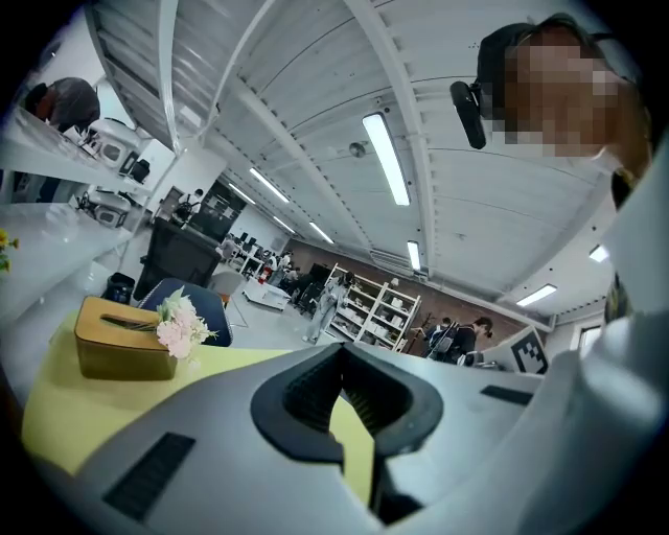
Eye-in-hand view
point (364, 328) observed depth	4.1 meters
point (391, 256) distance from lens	4.4 meters
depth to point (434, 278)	4.1 meters
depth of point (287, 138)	2.1 meters
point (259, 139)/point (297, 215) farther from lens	Point (297, 215)
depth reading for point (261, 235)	4.4 meters
